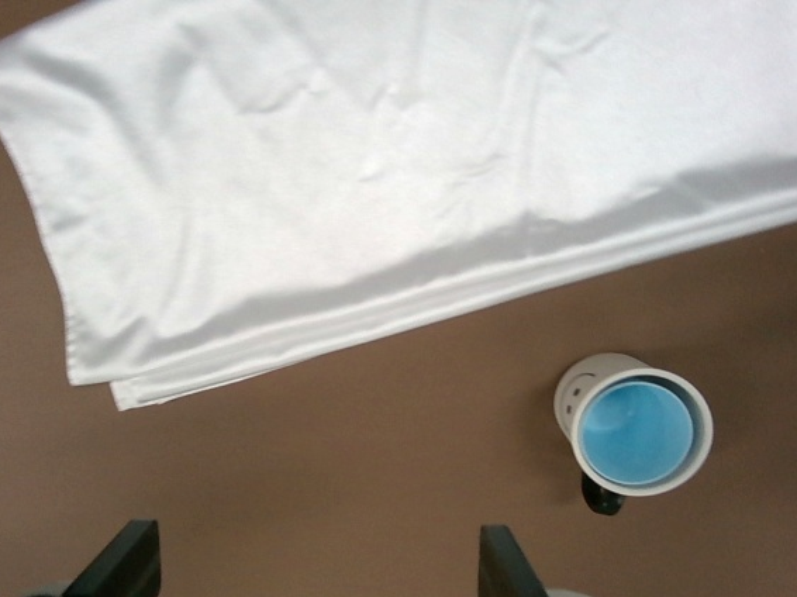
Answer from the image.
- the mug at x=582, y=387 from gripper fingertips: 30.3 cm
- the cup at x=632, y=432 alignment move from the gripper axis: 23.5 cm to the right, 3.4 cm down
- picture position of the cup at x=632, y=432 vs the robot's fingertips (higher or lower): higher
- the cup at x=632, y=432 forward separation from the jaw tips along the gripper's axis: 27.4 cm
